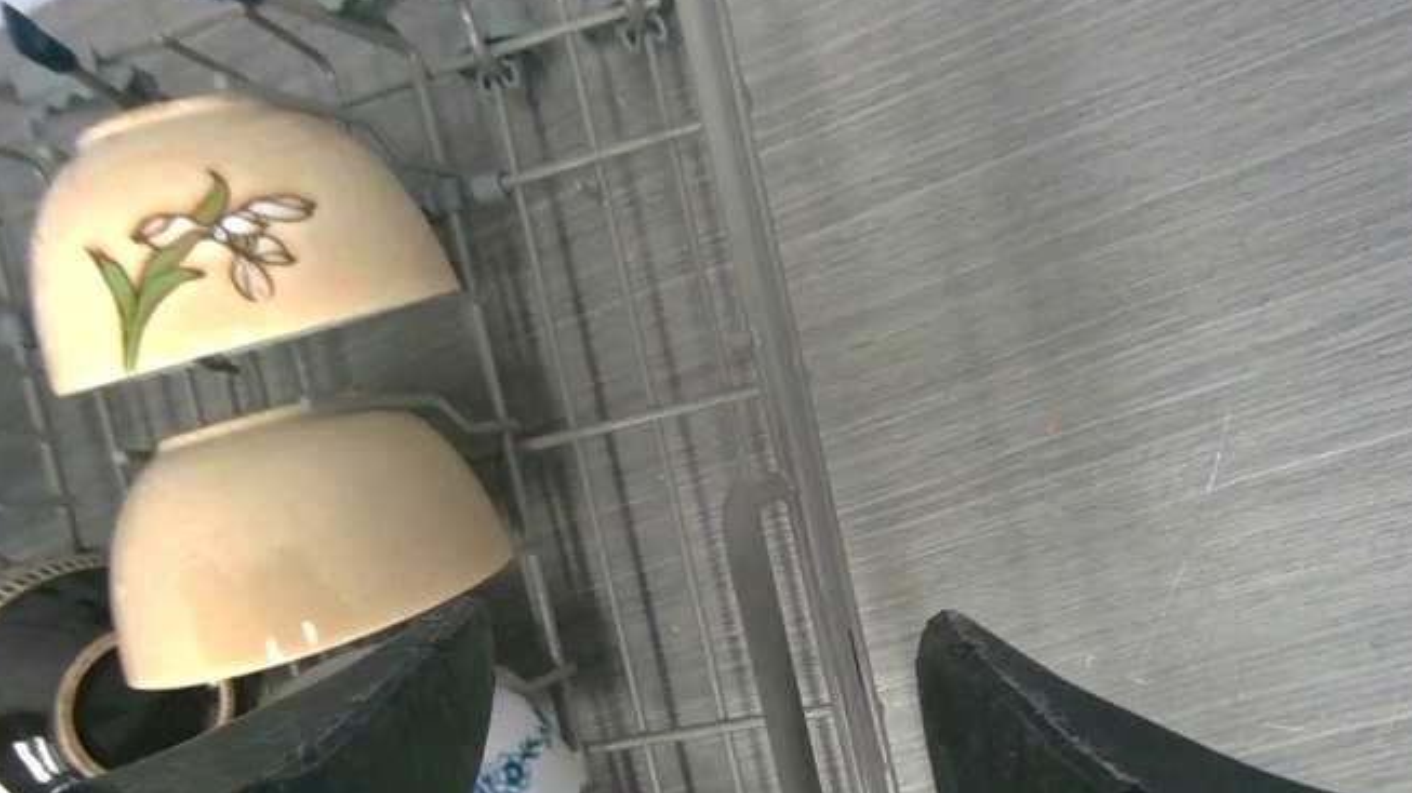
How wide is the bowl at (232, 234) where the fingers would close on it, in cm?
9 cm

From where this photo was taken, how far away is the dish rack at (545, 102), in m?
0.34 m

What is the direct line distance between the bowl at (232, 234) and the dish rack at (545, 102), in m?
0.15 m

